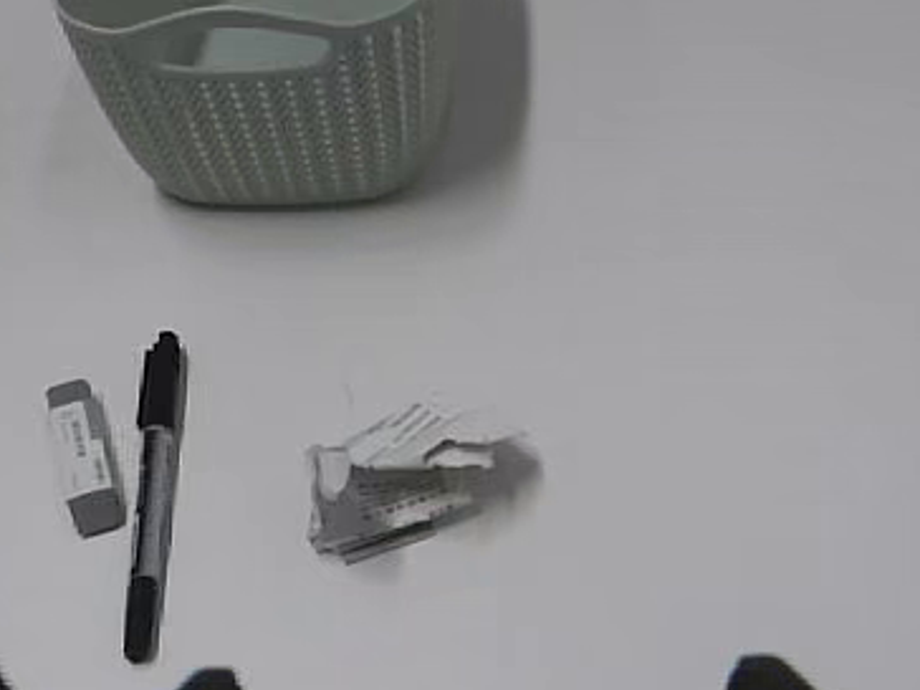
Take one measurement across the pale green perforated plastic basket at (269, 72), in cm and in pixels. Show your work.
Physical span ≈ 13.7 cm
Edges: (84, 72), (451, 72)
Apparent span = 451 − 84 = 367 px
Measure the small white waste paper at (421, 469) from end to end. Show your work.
Physical span ≈ 7.4 cm
Edges: (311, 518), (510, 431)
Apparent span = √((510 − 311)² + (518 − 431)²) = 217 px
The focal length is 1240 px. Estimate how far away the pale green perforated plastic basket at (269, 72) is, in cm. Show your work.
Depth = focal length × physical span ÷ apparent span = 1240 × 13.7 ÷ 367 = 46.3 cm
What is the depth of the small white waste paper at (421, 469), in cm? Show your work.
Depth = focal length × physical span ÷ apparent span = 1240 × 7.4 ÷ 217 = 42.3 cm
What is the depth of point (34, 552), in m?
0.416
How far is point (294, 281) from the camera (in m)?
0.491
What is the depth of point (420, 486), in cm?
41.5
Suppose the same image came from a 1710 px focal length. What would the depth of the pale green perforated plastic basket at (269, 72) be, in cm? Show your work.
Depth = focal length × physical span ÷ apparent span = 1710 × 13.7 ÷ 367 = 63.8 cm
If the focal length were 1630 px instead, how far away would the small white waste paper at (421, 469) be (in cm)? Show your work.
Depth = focal length × physical span ÷ apparent span = 1630 × 7.4 ÷ 217 = 55.6 cm
